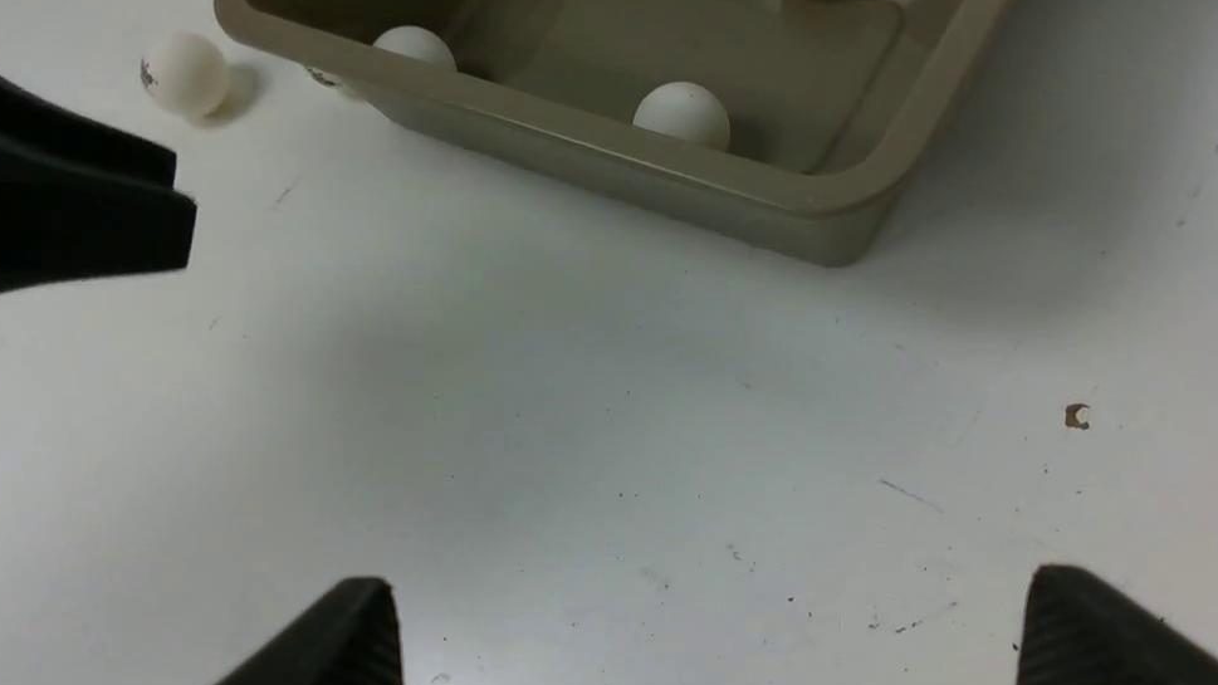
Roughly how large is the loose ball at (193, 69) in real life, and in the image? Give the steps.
True span ≈ 3.8 cm
Opposite edges: (160, 103), (216, 47)
Span in pixels = √((216 - 160)² + (103 - 47)²) = 79 px
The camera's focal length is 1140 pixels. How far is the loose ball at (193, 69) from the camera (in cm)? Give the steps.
Distance from the camera = focal length · true span / span in pixels = 1140 · 3.8 / 79 = 54.8 cm
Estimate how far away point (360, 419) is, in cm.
46.8
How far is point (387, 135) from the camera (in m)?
0.547
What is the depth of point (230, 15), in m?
0.465
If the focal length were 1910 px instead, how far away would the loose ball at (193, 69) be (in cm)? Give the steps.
Distance from the camera = focal length · true span / span in pixels = 1910 · 3.8 / 79 = 91.9 cm
